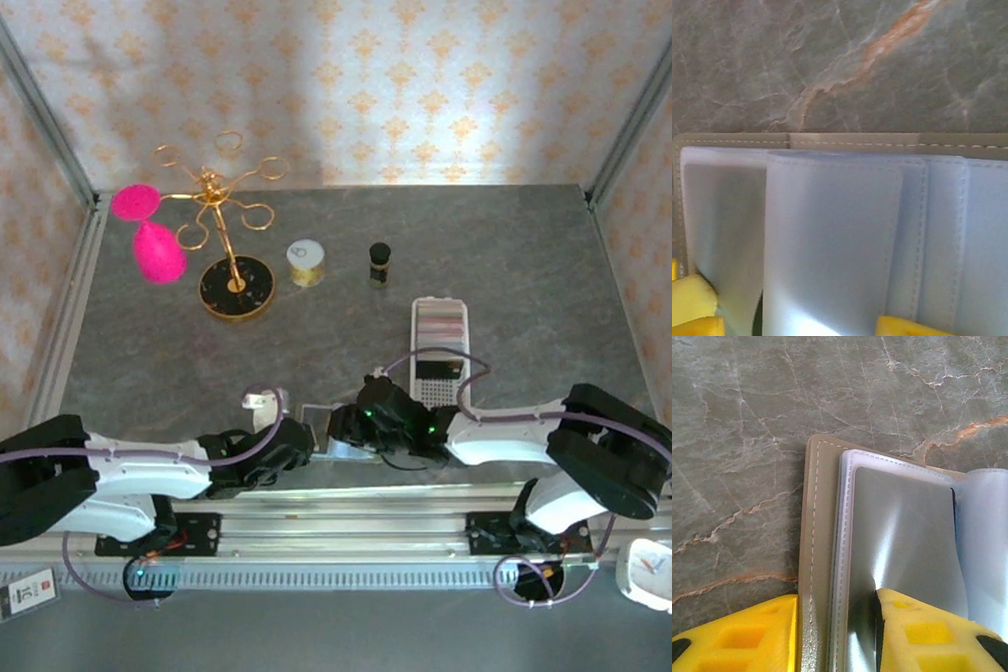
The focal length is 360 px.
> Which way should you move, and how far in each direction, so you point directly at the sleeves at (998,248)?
0.040 m right, then 0.031 m up
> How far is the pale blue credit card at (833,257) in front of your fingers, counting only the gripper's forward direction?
0.009 m
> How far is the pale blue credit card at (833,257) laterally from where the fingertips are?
0.008 m right
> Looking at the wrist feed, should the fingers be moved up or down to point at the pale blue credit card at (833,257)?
Up
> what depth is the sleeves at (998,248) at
0.073 m
